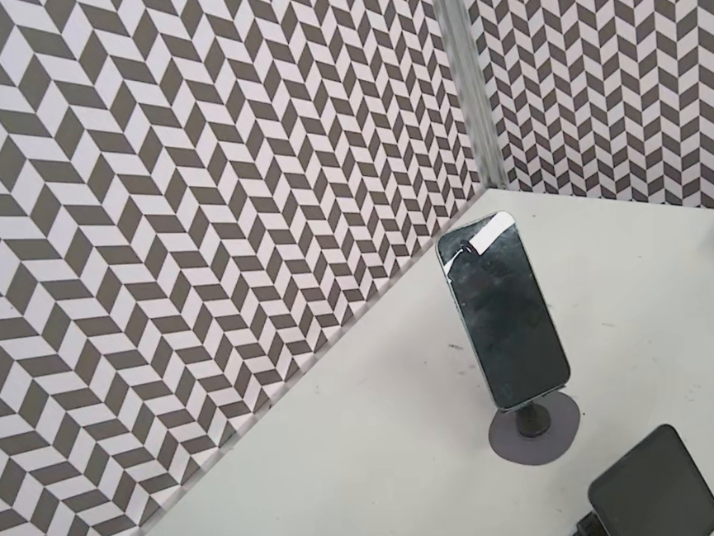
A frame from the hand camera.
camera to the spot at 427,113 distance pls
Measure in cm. 82.5 centimeters.
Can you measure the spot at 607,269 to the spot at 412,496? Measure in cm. 33.1 centimeters.
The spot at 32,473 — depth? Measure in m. 0.559 meters.
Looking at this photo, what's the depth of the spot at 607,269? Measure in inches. 23.7 inches.
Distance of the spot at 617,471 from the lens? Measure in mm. 290 millimeters.
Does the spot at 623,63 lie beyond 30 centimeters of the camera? Yes.
